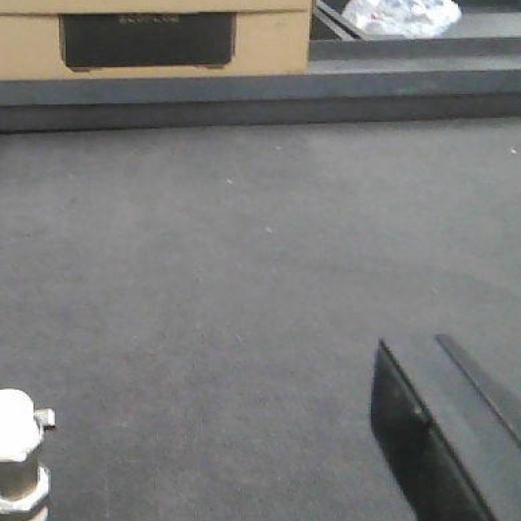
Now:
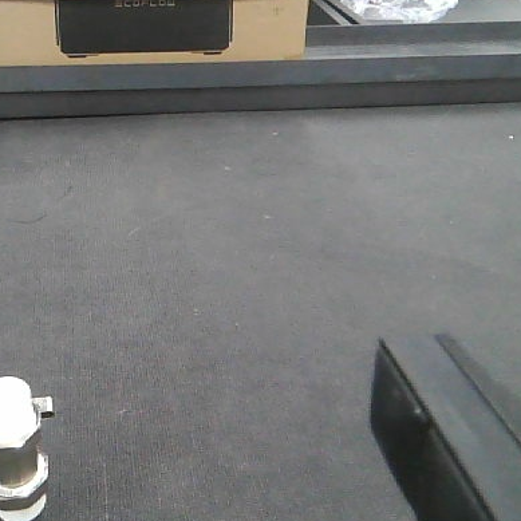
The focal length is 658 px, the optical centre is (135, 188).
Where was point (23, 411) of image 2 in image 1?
[25, 425]
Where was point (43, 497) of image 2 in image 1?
[44, 510]
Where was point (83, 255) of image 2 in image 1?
[86, 267]
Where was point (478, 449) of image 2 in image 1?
on the gripper
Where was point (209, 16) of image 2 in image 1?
[212, 31]
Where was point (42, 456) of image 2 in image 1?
[43, 469]
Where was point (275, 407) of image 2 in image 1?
[277, 421]
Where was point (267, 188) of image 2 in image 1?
[269, 201]
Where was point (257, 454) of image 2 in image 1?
[259, 468]
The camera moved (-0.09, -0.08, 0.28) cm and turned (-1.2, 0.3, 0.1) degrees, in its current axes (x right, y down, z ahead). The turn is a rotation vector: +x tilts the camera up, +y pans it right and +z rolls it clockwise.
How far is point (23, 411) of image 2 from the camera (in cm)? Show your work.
Match in image 1: (25, 425)
Lens distortion: small
With the camera's turn undone = (25, 425) rotated by (1.2, -0.3, -0.1) degrees = (23, 410)
Parallax in y = 410 - 411 = -1 px, too small to triangulate
Depth ≈ 37.6 cm
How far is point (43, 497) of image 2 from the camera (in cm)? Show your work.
Match in image 1: (44, 510)
Lens distortion: small
With the camera's turn undone = (44, 510) rotated by (1.2, -0.3, -0.1) degrees = (42, 493)
Parallax in y = 493 - 497 = -4 px, too small to triangulate
Depth ≈ 41.3 cm
